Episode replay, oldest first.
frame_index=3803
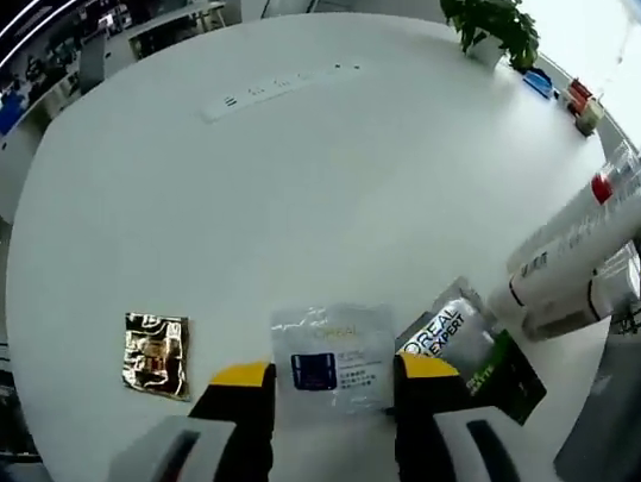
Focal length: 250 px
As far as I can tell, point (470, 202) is 9.0 inches from the camera.
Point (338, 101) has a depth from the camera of 11.8 inches.
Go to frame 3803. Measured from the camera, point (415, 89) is 13.4 inches away.
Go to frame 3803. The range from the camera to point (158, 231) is 7.7 inches.
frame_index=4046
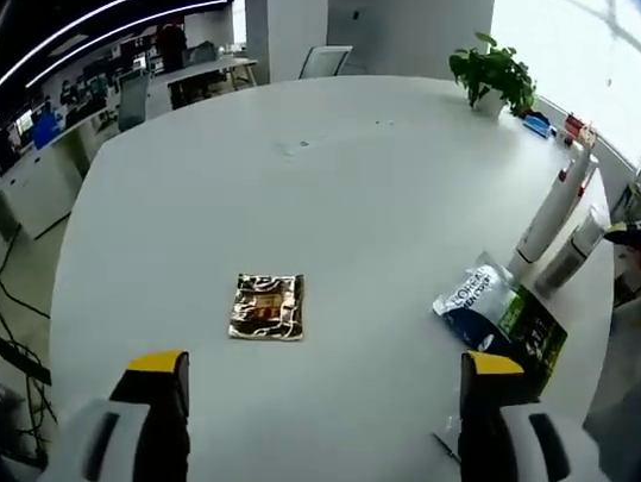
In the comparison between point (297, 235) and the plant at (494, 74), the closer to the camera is point (297, 235).
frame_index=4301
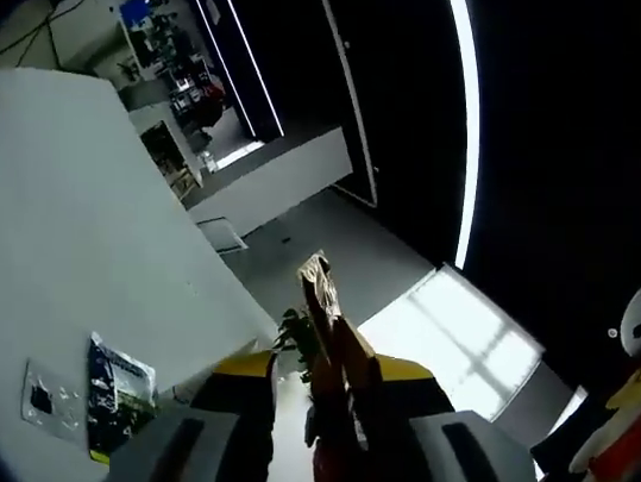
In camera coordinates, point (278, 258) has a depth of 140.5 inches.
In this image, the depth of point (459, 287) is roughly 102.9 inches.
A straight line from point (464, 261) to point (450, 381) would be 49.8 inches long.
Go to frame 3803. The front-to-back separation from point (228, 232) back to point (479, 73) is 10.9 inches.
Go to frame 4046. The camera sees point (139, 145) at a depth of 19.3 inches.
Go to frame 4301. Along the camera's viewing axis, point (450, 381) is 76.7 inches out.
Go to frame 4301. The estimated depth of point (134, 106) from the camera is 50.1 inches.
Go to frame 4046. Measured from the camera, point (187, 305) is 8.4 inches away.
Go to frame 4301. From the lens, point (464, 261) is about 93.0 inches away.
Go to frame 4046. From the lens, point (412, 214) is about 12.0 inches away.
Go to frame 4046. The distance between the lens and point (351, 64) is 109.1 inches.
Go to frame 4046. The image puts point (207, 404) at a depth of 6.0 inches.
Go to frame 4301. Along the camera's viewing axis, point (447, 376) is 78.4 inches out.
